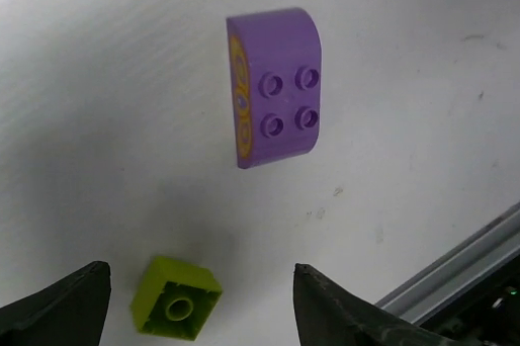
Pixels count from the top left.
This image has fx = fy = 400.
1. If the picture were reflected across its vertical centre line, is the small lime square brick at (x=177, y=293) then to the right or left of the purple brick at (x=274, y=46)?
right
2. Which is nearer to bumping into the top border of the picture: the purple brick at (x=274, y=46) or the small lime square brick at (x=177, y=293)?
the purple brick
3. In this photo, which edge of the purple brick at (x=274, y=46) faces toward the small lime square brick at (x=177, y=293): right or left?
left
